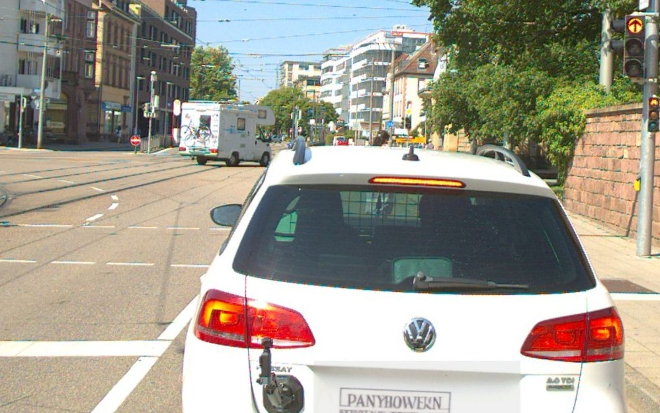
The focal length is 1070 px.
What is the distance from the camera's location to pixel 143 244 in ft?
47.2

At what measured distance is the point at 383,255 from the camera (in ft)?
12.1

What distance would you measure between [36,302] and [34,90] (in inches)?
2724

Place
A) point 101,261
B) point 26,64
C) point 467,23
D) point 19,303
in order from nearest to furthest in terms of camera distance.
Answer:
point 19,303, point 101,261, point 467,23, point 26,64

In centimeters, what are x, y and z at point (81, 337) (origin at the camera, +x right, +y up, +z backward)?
(-180, -90, -790)

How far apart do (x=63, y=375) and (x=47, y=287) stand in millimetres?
3846

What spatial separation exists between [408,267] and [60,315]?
564cm

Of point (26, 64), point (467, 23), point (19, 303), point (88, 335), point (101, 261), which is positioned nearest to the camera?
point (88, 335)

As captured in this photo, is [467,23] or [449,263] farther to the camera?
[467,23]

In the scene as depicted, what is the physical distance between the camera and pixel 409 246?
12.9 ft

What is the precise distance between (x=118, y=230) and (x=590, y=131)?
961 cm

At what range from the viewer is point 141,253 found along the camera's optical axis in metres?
13.3

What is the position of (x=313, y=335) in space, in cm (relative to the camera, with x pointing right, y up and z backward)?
(-6, -42, -371)

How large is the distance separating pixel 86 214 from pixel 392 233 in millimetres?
16171

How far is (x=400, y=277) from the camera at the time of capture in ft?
12.1

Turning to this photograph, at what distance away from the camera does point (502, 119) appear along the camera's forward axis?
39.7 metres

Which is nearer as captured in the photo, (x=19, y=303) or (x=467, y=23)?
(x=19, y=303)

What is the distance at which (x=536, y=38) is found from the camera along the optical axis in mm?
28587

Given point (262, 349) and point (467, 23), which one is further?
point (467, 23)

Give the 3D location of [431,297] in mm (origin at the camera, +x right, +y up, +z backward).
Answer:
(344, -293, -3626)

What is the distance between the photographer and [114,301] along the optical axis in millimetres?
9639

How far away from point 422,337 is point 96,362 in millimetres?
3953

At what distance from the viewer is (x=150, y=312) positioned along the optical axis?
29.4 feet
